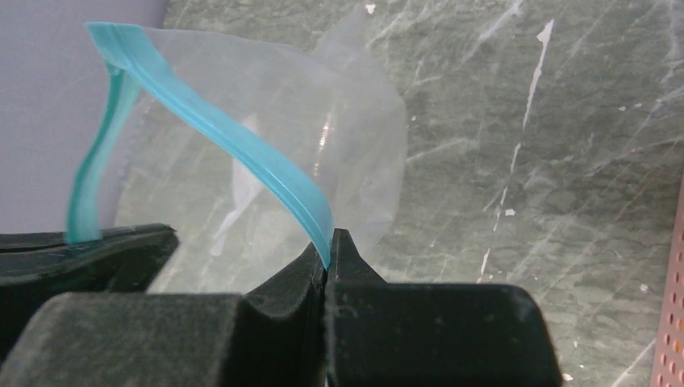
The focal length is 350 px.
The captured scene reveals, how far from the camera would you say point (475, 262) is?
32.2 centimetres

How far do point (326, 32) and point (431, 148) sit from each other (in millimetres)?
186

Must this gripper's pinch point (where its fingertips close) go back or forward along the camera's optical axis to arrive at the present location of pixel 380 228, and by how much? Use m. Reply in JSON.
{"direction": "forward", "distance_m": 0.210}

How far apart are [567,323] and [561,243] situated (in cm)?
6.7

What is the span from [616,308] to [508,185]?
0.127m

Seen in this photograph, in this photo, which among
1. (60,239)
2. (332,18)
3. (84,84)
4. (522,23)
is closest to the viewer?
(60,239)

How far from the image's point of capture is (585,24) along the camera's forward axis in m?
0.300

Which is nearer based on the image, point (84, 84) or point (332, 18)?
point (332, 18)

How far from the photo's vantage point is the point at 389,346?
0.100 feet

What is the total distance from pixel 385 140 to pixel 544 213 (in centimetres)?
16.1

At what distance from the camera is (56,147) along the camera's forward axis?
1.485 ft

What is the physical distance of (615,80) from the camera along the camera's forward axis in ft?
0.950

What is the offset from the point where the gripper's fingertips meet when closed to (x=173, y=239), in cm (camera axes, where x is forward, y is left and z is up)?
(3.4, 8.7, -0.7)

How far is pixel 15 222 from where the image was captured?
0.437 meters

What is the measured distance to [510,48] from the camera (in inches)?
12.70

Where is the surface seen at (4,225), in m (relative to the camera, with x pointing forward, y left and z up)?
(0.429, 0.425, -0.041)

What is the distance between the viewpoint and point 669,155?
272 mm

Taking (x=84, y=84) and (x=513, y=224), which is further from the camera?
(x=84, y=84)

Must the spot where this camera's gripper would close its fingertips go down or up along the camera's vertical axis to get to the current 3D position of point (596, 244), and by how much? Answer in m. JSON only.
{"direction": "down", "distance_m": 0.025}

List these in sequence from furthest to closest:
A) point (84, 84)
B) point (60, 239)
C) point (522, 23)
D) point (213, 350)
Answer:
point (84, 84), point (522, 23), point (60, 239), point (213, 350)

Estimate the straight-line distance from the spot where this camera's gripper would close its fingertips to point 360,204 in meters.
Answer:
0.218

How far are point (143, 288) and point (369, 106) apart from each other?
27.0 cm

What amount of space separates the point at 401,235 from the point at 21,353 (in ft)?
1.087

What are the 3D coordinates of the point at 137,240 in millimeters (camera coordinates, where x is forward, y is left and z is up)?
(160, 97, -22)

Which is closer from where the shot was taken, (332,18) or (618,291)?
(618,291)

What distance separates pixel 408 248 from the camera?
13.66 inches

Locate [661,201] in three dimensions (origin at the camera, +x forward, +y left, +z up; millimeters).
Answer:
(272, -246, -7)
